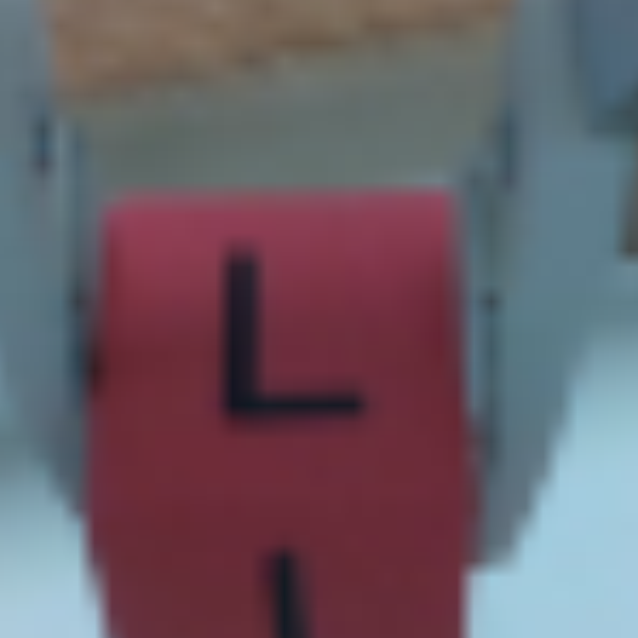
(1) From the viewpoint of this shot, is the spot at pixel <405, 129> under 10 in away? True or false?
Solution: false
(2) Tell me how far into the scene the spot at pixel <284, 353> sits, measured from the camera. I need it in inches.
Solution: 6.7 in
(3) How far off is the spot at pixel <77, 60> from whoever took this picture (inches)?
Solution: 11.8 in
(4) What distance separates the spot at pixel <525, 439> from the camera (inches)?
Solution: 6.8 in
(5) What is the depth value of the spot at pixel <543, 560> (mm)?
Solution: 374 mm
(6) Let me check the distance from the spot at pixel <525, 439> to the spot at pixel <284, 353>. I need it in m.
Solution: 0.025 m
